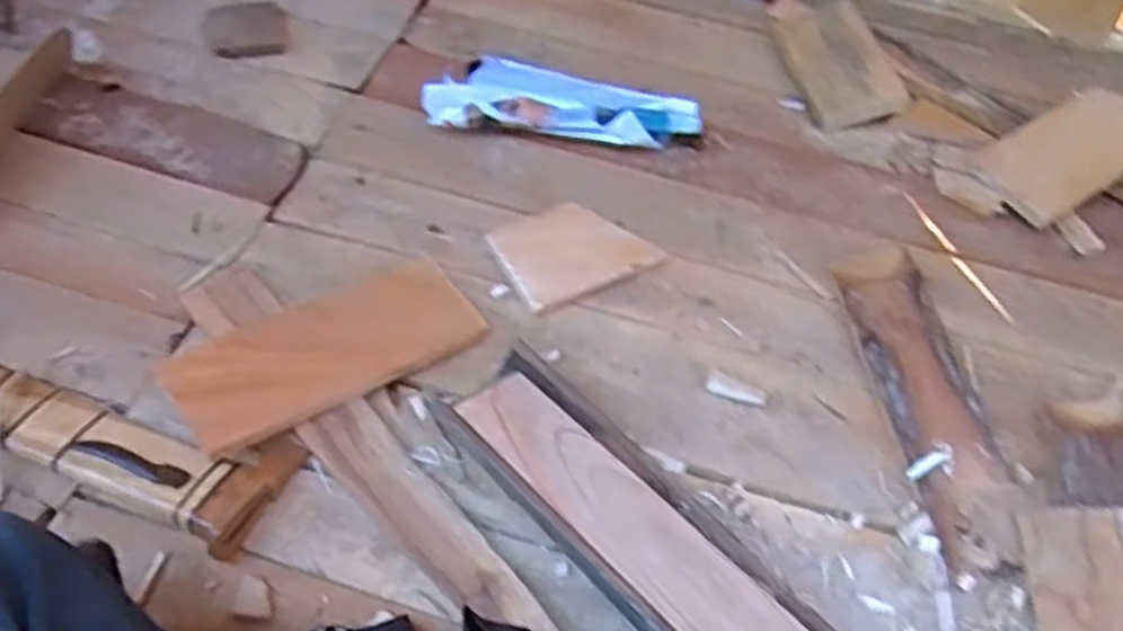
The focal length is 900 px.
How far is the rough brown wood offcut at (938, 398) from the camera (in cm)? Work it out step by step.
Edges: (865, 254), (1000, 567)
True size ≈ 28.3 cm
Size in the image = √((1000 − 865)² + (567 − 254)²) = 341 px
Depth = focal length × true size / size in the image = 900 × 28.3 / 341 = 74.7 cm
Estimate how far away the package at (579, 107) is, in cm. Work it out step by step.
Edges: (421, 88), (702, 120)
True size ≈ 28.5 cm
Size in the image = √((702 − 421)² + (120 − 88)²) = 283 px
Depth = focal length × true size / size in the image = 900 × 28.5 / 283 = 90.6 cm
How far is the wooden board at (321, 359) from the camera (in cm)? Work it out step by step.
Edges: (174, 406), (451, 280)
True size ≈ 24.0 cm
Size in the image = √((451 − 174)² + (406 − 280)²) = 304 px
Depth = focal length × true size / size in the image = 900 × 24.0 / 304 = 71.1 cm
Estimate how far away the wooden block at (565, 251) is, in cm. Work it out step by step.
Edges: (526, 306), (662, 249)
True size ≈ 13.1 cm
Size in the image = √((662 − 526)² + (306 − 249)²) = 147 px
Depth = focal length × true size / size in the image = 900 × 13.1 / 147 = 80.2 cm
